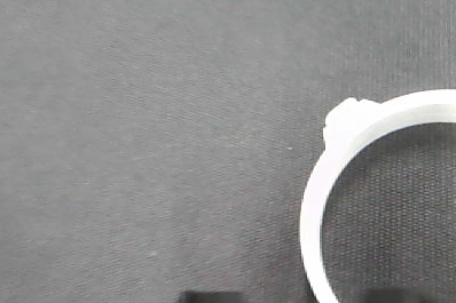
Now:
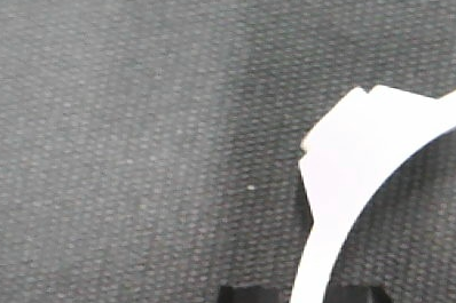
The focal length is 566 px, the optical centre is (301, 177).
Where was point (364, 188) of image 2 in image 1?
[368, 123]
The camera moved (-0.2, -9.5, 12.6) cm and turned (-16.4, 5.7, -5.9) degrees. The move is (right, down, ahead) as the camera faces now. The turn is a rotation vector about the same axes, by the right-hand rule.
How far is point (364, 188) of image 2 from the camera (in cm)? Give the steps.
Same point in image 1: (368, 123)
Lens distortion: small
Corrected for the turn = (368, 123) rotated by (16.4, -5.7, 5.9) degrees = (328, -44)
Shift in y = -44 − 188 = -232 px
Pixels from centre = -44 − 177 = -221 px
Depth = (focal length × move down − pixels from centre × move ahead) / shift = (566 × (-9.5) − (-221) × 12.6) / (-232) = (-5377 − (-2784.6)) / (-232) = -2592.4 / (-232) = 11.2 cm
